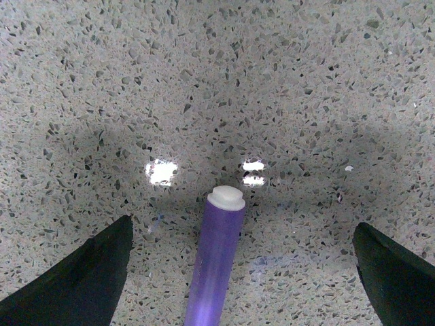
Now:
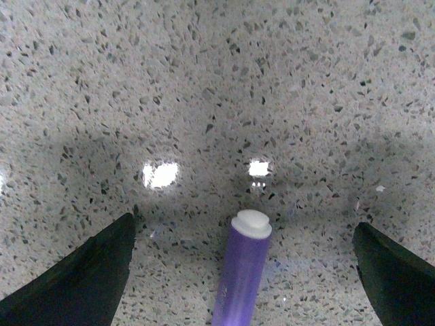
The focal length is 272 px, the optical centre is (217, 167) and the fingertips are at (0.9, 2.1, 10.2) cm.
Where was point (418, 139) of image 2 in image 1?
[383, 122]
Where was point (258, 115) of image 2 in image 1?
[233, 96]
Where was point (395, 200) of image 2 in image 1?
[363, 180]
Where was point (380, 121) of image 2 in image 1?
[348, 104]
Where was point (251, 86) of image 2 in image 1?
[227, 69]
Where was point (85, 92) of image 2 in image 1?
[71, 72]
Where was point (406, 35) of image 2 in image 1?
[371, 24]
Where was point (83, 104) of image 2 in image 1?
[69, 83]
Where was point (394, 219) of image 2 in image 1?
[362, 198]
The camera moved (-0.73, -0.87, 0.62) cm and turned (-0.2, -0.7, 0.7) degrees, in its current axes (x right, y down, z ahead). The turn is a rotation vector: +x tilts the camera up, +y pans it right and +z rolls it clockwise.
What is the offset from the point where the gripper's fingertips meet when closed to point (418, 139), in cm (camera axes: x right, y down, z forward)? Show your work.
Match in image 1: (383, 122)
Lens distortion: small
Without the rotation = (383, 122) rotated by (0.2, 0.7, -0.7) degrees = (387, 119)
Shift in x = 387 − 418 = -31 px
Pixels from centre = 387 − 217 = 170 px
Depth = (focal length × move right − pixels from centre × move ahead) ÷ shift = (272 × (-0.73) − 170 × 0.62) ÷ (-31) = (-198.56 − 105.4) ÷ (-31) = -303.96 ÷ (-31) = 9.8 cm
Right of the camera = (x − centre x) × depth ÷ focal length = (418 − 217) × 9.8 ÷ 272 = 7.2 cm
Down from the camera = (y − centre y) × depth ÷ focal length = (139 − 167) × 9.8 ÷ 272 = -1.0 cm
From the fingertips = (right, down, depth) − fingertips = (7.2, -1.0, 9.8) − (0.9, 2.1, 10.2) = (6.3, -3.1, -0.4) cm
Between the fingers? no
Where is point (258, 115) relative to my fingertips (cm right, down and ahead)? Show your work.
Match in image 1: (233, 96)
Lens distortion: small
Without the rotation = (233, 96) rotated by (0.2, 0.7, -0.7) degrees = (235, 95)
Shift in x = 235 − 258 = -23 px
Pixels from centre = 235 − 217 = 18 px
Depth = (focal length × move right − pixels from centre × move ahead) ÷ shift = (272 × (-0.73) − 18 × 0.62) ÷ (-23) = (-198.56 − 11.16) ÷ (-23) = -209.72 ÷ (-23) = 9.1 cm
Right of the camera = (x − centre x) × depth ÷ focal length = (258 − 217) × 9.1 ÷ 272 = 1.4 cm
Down from the camera = (y − centre y) × depth ÷ focal length = (115 − 167) × 9.1 ÷ 272 = -1.7 cm
From the fingertips = (right, down, depth) − fingertips = (1.4, -1.7, 9.1) − (0.9, 2.1, 10.2) = (0.5, -3.8, -1.1) cm
Between the fingers? no
